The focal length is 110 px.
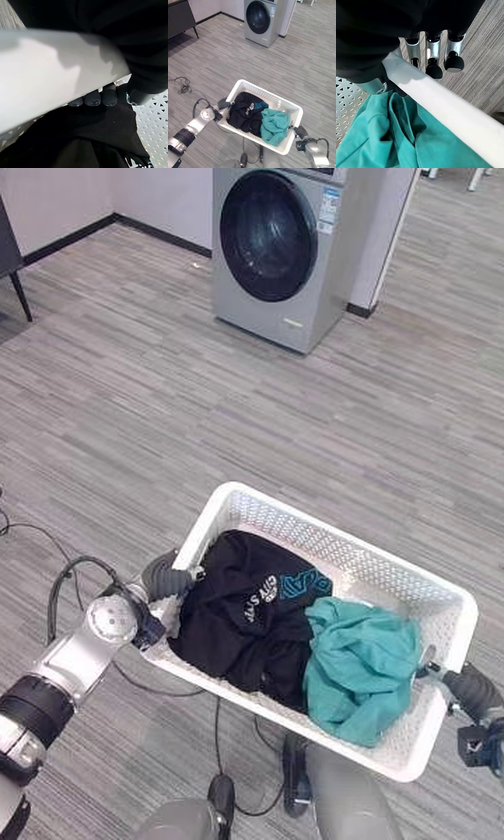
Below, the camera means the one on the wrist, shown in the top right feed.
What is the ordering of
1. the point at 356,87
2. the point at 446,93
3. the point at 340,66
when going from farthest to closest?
1. the point at 356,87
2. the point at 446,93
3. the point at 340,66

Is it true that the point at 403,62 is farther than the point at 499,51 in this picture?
No

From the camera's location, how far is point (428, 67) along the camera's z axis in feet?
0.477

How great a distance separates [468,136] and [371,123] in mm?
97

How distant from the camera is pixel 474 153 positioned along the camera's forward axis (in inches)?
3.27

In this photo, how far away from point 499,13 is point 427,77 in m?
0.689

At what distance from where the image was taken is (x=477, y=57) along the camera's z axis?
621 mm

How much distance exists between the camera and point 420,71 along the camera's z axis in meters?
0.082

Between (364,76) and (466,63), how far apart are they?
2.237 ft

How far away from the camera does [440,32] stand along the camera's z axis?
126mm

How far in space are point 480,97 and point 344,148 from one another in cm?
69.6

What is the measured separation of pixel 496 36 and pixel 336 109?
2.315 ft

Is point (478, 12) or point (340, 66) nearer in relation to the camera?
point (340, 66)

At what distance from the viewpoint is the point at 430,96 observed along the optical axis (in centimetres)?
7.3

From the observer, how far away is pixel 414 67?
8.3cm

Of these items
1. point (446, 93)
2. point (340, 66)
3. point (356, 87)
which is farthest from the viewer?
point (356, 87)

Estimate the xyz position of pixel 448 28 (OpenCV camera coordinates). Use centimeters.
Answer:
(2.0, -4.0, 8.2)

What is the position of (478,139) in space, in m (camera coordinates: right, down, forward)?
(0.032, 0.031, 0.059)

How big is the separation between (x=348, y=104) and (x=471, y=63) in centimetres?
63.6

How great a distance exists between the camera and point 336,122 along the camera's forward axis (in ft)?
0.679

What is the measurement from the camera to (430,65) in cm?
14.7

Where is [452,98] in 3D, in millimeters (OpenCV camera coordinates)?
(20, 9, 69)

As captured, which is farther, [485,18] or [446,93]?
[485,18]
